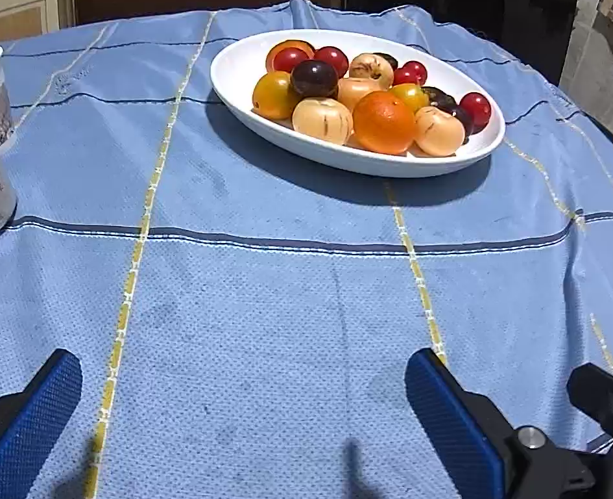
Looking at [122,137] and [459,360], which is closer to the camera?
[459,360]

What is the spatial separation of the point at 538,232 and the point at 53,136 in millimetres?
391

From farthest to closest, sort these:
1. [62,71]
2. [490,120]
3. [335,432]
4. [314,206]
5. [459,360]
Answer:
[62,71] → [490,120] → [314,206] → [459,360] → [335,432]

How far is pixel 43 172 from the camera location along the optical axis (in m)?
0.24

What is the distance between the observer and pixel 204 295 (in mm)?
195

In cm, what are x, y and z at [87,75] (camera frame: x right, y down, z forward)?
(-23.1, -19.1, 35.7)

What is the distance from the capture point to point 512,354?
195 millimetres

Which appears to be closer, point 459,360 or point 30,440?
point 30,440

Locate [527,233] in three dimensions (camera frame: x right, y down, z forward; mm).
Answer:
(164, -11, 262)

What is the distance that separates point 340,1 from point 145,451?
54.13 inches

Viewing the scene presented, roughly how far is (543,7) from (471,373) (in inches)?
62.99

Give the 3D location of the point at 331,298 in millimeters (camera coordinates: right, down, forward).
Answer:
(13, 25, 204)

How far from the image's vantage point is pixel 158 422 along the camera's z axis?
5.89 inches

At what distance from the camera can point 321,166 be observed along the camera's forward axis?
277mm

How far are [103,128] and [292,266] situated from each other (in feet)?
0.66

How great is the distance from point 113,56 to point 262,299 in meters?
0.38

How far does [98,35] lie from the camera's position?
0.45 metres

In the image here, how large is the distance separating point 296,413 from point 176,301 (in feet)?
0.27

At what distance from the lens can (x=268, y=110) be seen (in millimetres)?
283

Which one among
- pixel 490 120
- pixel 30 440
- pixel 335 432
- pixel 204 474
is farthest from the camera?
pixel 490 120

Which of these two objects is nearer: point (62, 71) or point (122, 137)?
point (122, 137)

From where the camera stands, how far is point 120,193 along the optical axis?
0.24m

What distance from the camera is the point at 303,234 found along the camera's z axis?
0.760 ft
